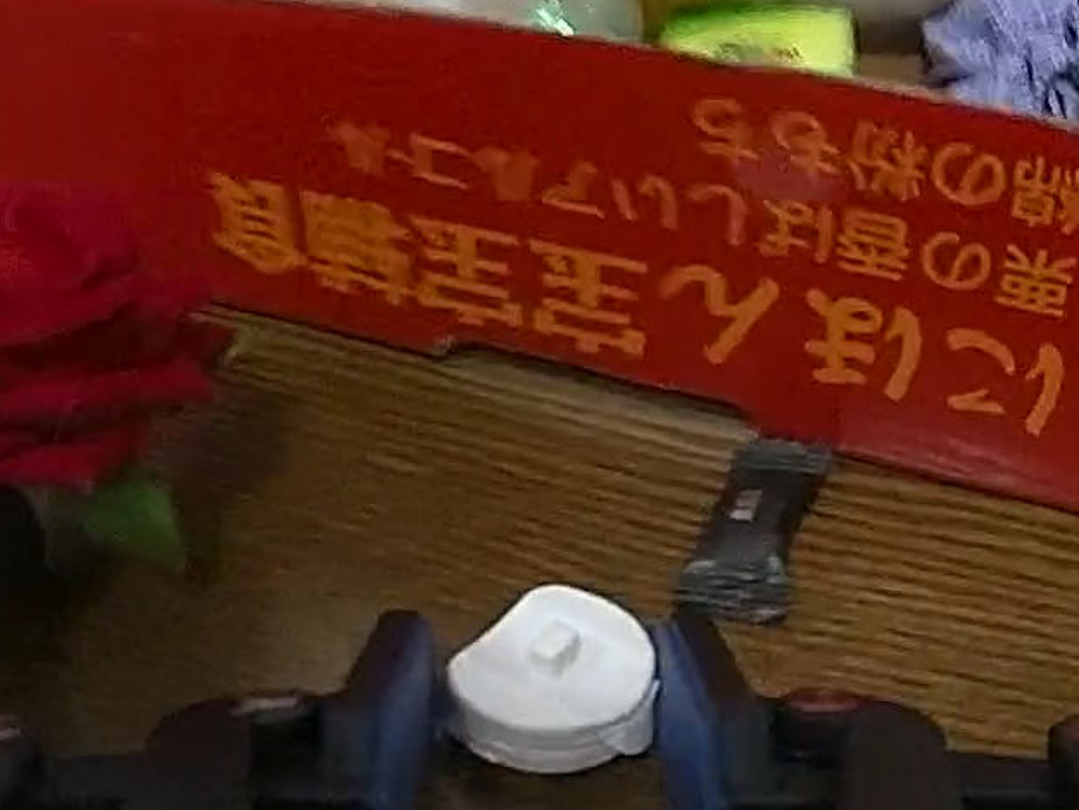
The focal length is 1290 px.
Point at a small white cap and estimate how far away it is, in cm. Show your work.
Location: (553, 677)
Edges: (552, 584), (552, 774)
Apparent size = 774 - 584 = 190 px
True size: about 2.4 cm
Distance = focal length * true size / apparent size = 1290 * 2.4 / 190 = 16.3 cm
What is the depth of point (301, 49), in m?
0.205
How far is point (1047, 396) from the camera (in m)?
0.189
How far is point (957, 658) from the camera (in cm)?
17.9
